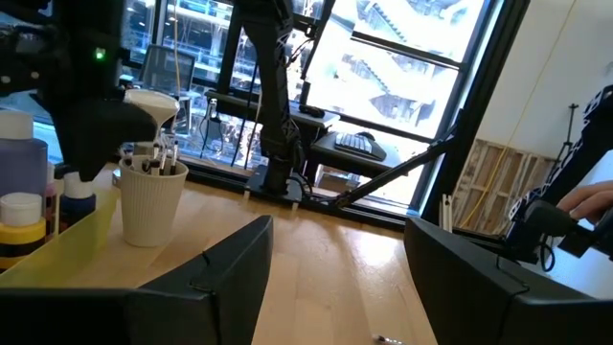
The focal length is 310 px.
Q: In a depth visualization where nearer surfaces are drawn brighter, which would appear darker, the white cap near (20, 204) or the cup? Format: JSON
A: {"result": "the cup"}
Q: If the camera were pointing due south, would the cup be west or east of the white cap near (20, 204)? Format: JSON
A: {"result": "west"}
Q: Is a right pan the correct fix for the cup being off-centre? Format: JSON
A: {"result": "no"}
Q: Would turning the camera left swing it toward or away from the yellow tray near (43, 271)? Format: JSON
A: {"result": "toward"}
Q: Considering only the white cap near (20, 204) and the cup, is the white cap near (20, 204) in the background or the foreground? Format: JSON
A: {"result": "the foreground"}
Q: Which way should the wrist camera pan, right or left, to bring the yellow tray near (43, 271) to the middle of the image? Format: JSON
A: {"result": "left"}
